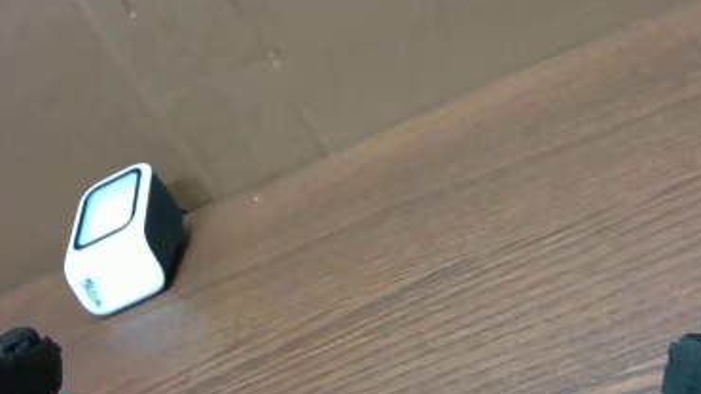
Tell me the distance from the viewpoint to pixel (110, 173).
71.5 centimeters.

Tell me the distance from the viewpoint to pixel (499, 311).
36.0 centimeters.

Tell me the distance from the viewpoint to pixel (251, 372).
42.9 centimeters.

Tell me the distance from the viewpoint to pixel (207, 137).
67.7 centimeters.

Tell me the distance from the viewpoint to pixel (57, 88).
66.1 centimeters.

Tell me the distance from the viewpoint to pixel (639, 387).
28.0 centimeters.

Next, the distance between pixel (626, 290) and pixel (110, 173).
57.8 centimeters.

